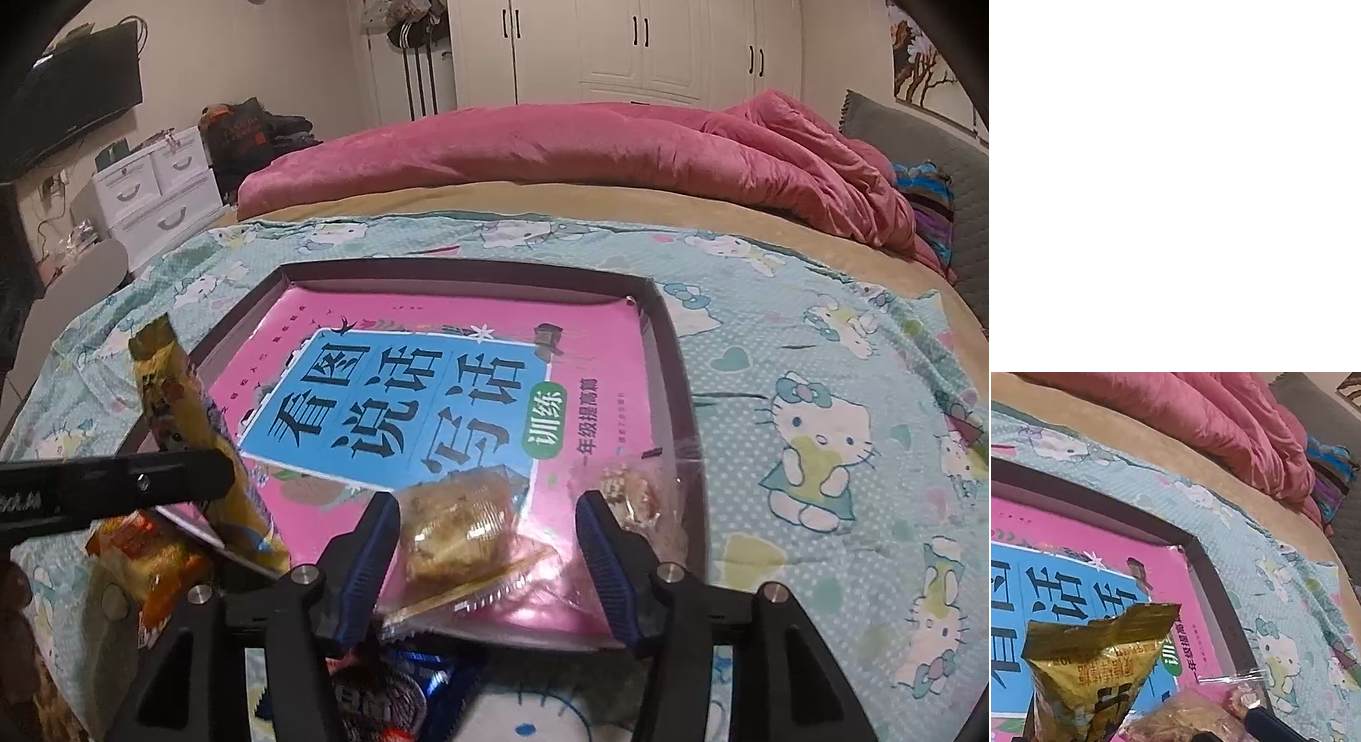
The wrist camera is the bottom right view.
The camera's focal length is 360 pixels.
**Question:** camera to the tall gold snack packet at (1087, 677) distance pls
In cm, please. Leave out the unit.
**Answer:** 7.2

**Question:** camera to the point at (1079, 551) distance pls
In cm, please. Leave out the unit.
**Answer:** 26.1

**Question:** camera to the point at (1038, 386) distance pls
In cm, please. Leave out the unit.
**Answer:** 47.9

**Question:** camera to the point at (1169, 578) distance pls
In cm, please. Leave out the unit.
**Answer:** 32.0

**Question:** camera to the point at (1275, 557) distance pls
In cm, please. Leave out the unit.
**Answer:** 62.6

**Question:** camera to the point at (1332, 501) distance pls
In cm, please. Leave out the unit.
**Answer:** 161.1

